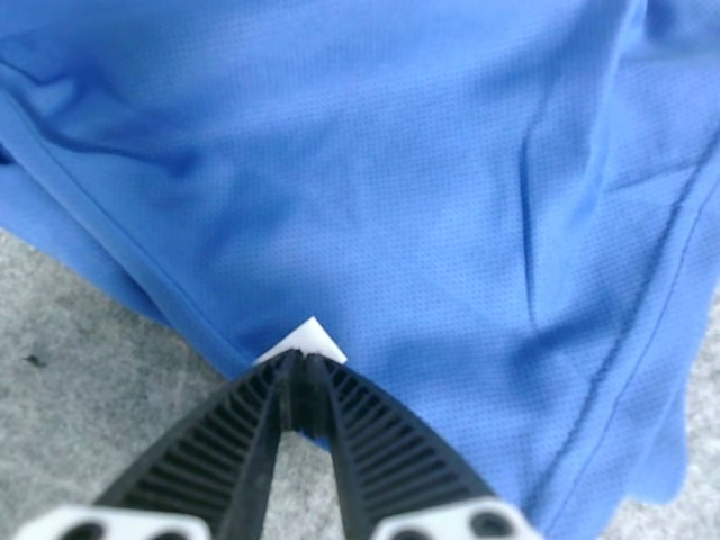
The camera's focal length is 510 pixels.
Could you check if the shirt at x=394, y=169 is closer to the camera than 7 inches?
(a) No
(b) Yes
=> (b)
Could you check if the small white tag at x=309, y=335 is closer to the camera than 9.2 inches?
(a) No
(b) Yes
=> (b)
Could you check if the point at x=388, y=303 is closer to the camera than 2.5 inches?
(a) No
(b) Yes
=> (a)
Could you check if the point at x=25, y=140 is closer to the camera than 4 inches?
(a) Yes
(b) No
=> (b)
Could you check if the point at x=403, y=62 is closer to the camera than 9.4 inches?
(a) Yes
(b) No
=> (a)
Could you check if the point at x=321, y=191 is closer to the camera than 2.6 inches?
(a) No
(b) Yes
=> (a)
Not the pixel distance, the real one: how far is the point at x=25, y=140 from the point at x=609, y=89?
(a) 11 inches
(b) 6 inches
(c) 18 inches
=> (b)
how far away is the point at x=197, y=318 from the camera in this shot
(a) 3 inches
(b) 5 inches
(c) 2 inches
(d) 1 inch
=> (b)
